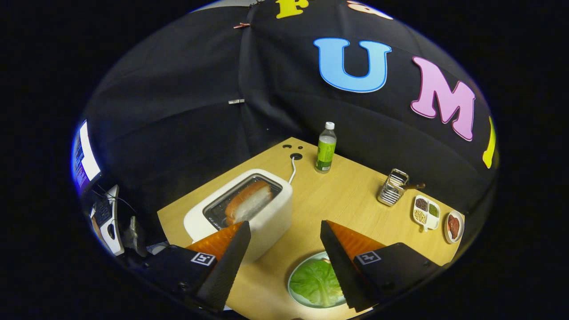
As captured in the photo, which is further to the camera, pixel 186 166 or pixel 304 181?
pixel 186 166

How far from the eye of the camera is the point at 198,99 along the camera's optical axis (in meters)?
0.60

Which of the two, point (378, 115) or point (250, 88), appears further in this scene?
point (250, 88)

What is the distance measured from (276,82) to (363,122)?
1.732 feet

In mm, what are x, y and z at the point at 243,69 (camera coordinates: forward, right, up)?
(673, -273, 680)

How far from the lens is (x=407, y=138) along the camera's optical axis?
0.44 meters

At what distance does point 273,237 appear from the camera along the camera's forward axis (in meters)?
0.28

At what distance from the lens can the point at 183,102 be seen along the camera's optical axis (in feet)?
1.76

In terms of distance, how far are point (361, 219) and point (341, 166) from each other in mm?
291

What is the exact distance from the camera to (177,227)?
317mm

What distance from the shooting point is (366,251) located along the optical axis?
7.4 centimetres

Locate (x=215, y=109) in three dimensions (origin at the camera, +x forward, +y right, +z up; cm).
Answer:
(70.8, -41.7, 37.2)

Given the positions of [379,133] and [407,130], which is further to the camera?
[379,133]

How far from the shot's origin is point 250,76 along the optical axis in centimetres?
71.2

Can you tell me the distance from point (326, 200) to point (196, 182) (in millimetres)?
769

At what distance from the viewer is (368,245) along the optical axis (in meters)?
0.08

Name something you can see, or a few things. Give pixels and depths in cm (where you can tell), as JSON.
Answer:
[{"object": "green lettuce leaf", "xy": [315, 280]}, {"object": "wooden worktop", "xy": [338, 200], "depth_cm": 44.1}, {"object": "bread slice", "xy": [249, 202]}, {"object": "white toaster", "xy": [276, 218], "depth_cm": 23.5}]

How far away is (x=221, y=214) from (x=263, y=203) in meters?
0.08
